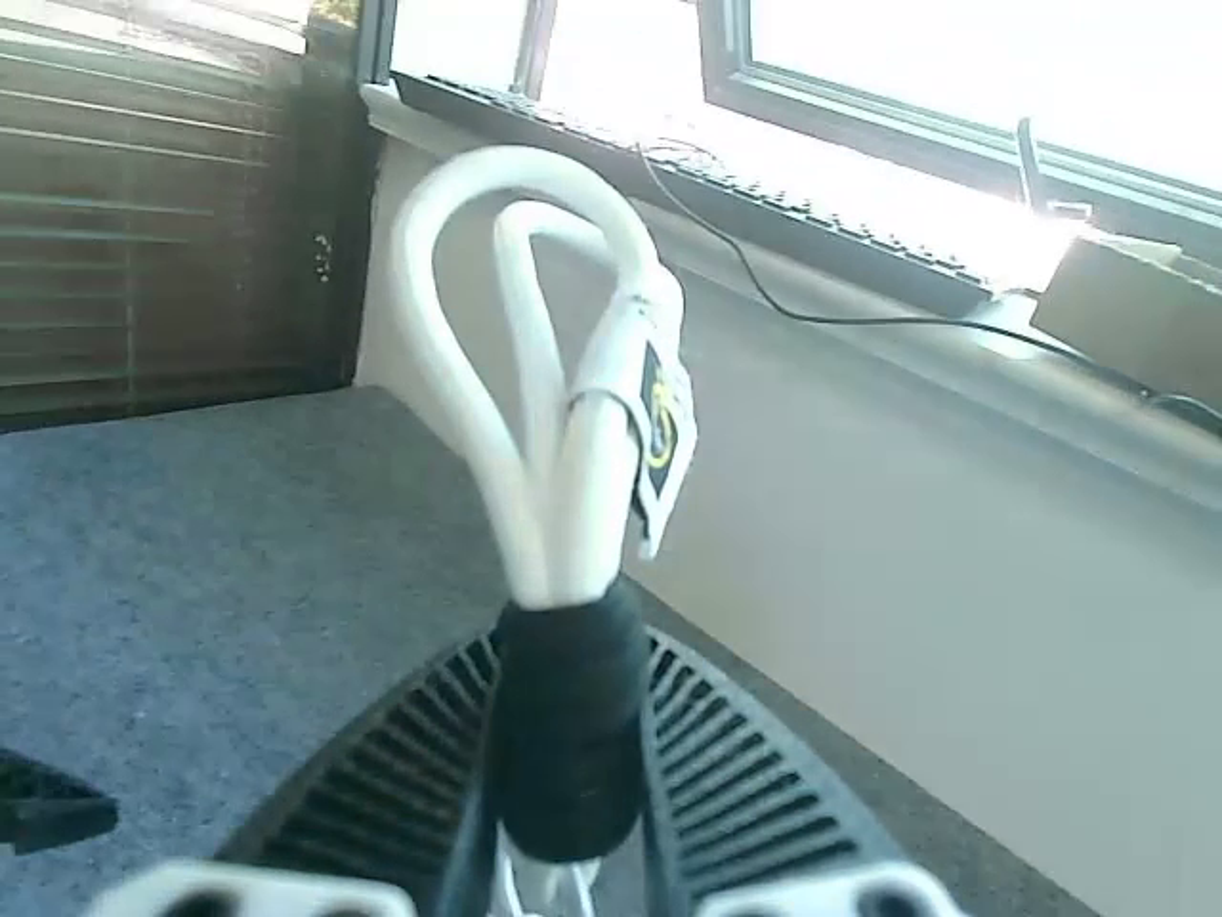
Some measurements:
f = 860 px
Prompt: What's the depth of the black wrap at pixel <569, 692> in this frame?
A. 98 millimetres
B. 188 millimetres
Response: A. 98 millimetres

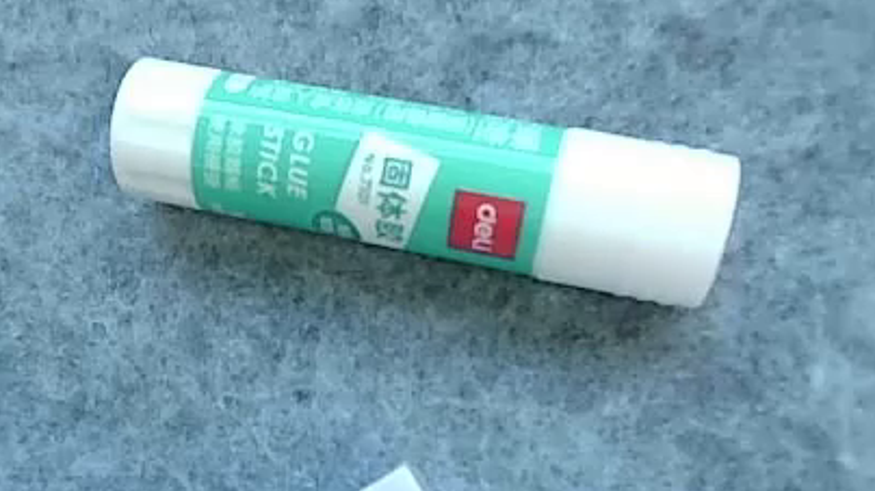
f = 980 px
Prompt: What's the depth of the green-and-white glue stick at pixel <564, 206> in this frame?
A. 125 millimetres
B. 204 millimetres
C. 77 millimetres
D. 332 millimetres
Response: A. 125 millimetres

